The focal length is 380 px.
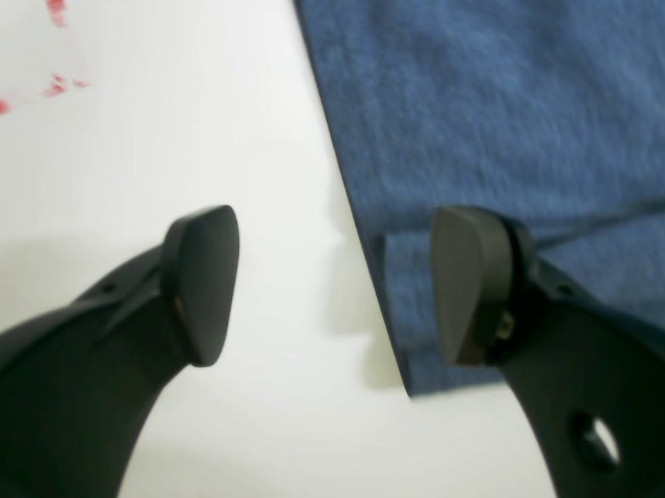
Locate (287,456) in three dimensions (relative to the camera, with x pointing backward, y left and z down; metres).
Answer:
(-0.243, 0.029, 0.135)

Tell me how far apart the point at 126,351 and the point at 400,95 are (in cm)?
17.4

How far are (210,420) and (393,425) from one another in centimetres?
11.8

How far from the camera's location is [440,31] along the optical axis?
187 mm

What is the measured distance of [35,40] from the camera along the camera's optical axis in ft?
0.68

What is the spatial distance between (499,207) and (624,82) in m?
0.09

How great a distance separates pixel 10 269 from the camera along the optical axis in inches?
9.16

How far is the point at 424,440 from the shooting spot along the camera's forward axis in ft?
0.73

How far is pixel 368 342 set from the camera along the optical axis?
0.22 m

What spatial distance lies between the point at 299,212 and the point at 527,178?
0.12 metres

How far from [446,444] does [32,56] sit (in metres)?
0.32

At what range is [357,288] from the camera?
217 millimetres

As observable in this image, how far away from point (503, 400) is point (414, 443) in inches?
2.32

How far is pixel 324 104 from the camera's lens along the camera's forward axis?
202 millimetres

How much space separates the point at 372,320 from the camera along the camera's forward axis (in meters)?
0.22

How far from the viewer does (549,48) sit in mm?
184

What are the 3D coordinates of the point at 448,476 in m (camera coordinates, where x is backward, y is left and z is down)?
(-0.223, -0.070, 0.138)

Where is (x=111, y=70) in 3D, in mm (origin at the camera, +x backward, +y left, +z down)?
(-207, 119, -97)
